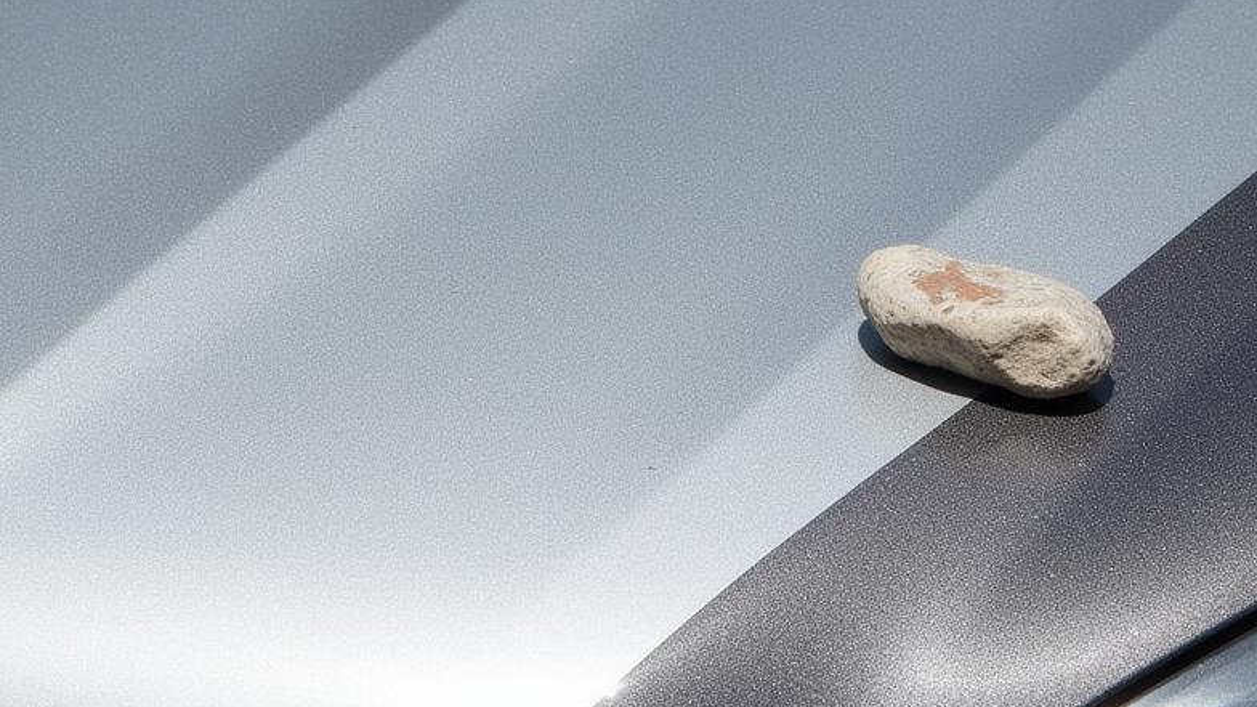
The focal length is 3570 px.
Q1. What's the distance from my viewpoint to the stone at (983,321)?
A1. It's 63.2 inches away.

